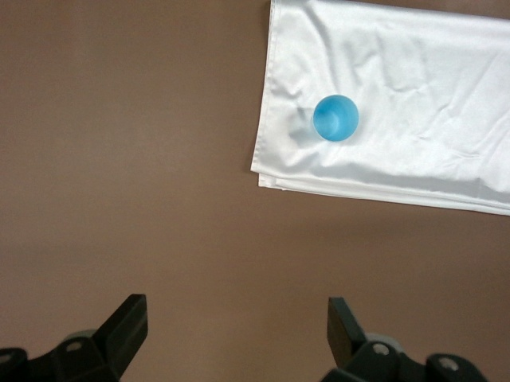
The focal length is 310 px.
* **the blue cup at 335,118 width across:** 7.2 cm
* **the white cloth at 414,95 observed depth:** 57.2 cm
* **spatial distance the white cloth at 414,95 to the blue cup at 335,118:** 19.3 cm
